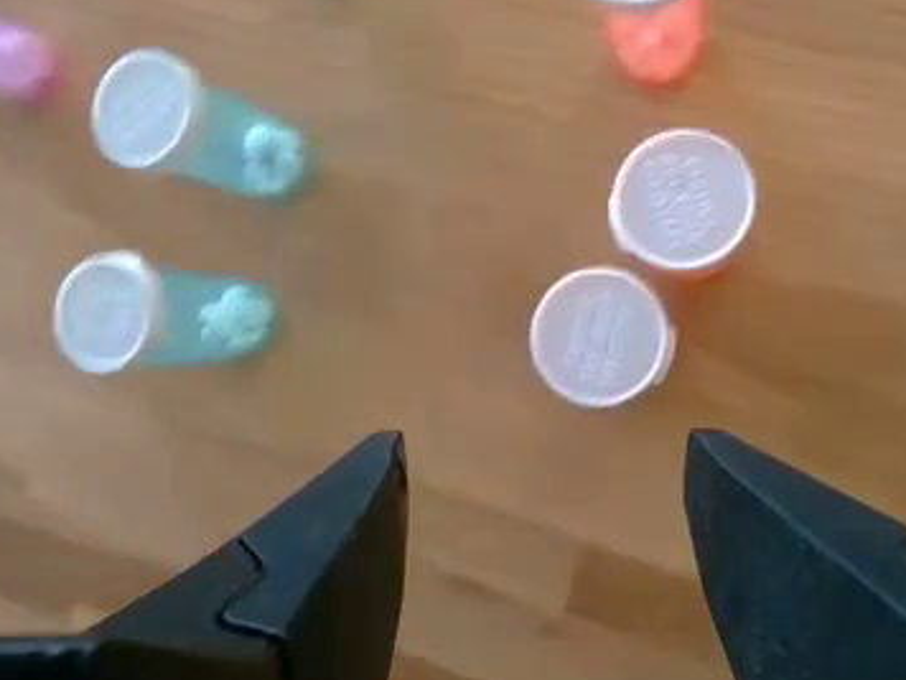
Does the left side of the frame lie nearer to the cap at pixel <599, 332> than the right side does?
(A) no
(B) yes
(A)
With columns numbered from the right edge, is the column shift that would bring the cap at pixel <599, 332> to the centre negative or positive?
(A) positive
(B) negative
(A)
